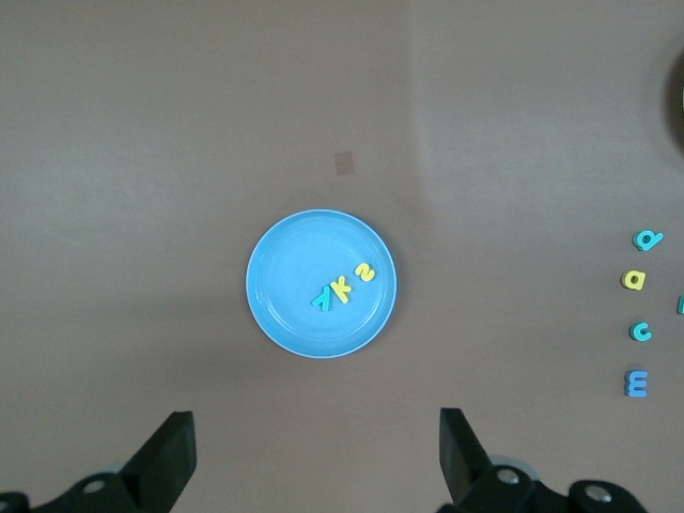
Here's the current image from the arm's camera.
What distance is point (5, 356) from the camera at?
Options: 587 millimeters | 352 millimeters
587 millimeters
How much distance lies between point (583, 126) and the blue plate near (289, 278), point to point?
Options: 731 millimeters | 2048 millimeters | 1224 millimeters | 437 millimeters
437 millimeters
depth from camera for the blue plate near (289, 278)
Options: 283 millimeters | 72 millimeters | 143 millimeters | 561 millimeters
561 millimeters
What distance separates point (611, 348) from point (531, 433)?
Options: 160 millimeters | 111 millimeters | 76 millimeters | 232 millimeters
160 millimeters
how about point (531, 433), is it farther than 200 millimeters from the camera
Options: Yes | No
Yes
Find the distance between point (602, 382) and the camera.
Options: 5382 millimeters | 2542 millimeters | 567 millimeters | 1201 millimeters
567 millimeters
